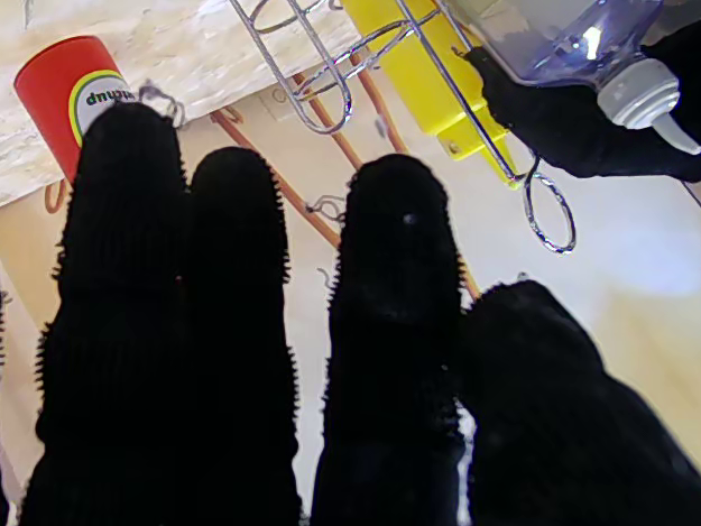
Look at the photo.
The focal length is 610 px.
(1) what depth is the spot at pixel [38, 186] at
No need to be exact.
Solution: About 42 cm.
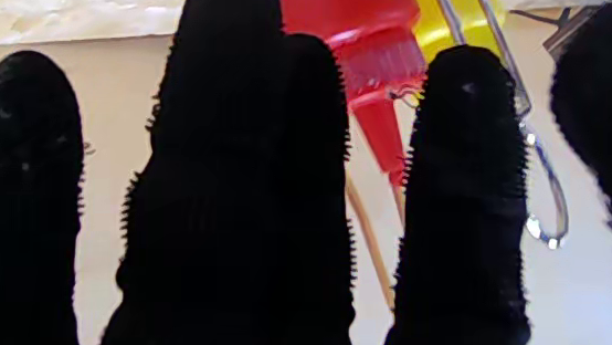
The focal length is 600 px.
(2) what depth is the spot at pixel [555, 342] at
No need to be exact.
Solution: About 52 cm.
